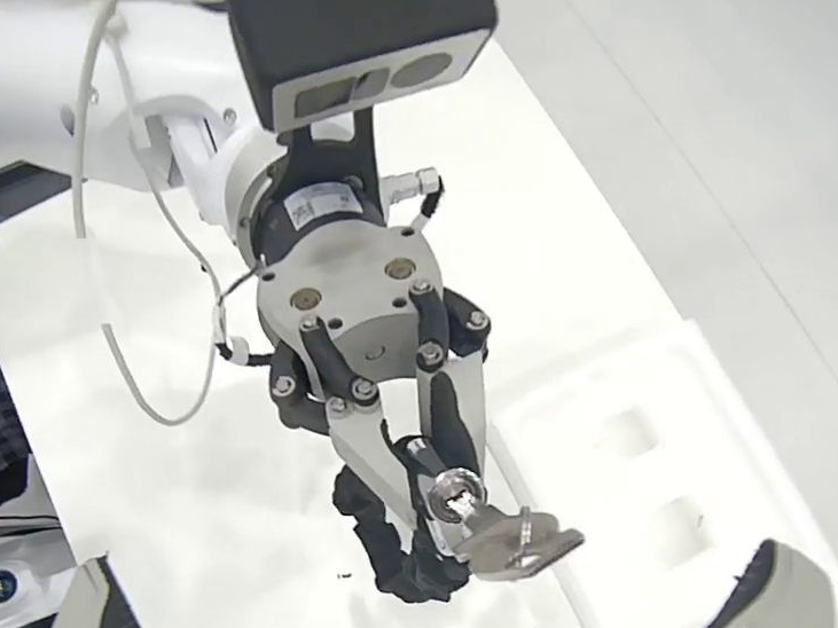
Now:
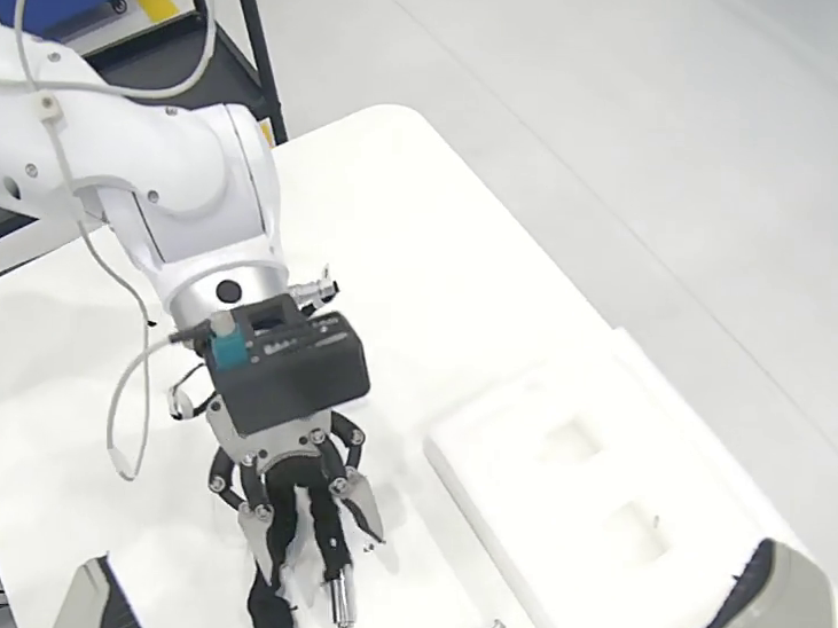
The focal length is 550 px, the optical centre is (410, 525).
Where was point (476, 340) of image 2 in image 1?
[539, 313]
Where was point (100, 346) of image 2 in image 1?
[152, 289]
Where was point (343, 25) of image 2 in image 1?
out of view
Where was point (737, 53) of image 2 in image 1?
out of view
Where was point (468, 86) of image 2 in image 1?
out of view
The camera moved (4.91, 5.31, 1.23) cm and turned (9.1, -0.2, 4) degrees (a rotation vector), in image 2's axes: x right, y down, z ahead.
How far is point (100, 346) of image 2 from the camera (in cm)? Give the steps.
Match in image 1: (152, 289)
Lens distortion: small
With the camera's turn undone = (152, 289) rotated by (-9.1, 0.2, -4) degrees = (155, 404)
Parallax in y = 404 - 346 = 58 px
Pixels from centre = 404 - 525 = -121 px
Depth = (focal length × move down - pixels from centre × move ahead) / parallax = (550 × 5.31 - (-121) × 1.23) / 58 = (2920.5 - (-148.83)) / 58 = 3069.33 / 58 = 52.9 cm
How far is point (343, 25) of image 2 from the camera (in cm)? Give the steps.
Match in image 1: out of view, so can't triangulate
Estimated depth ≈ 159.5 cm
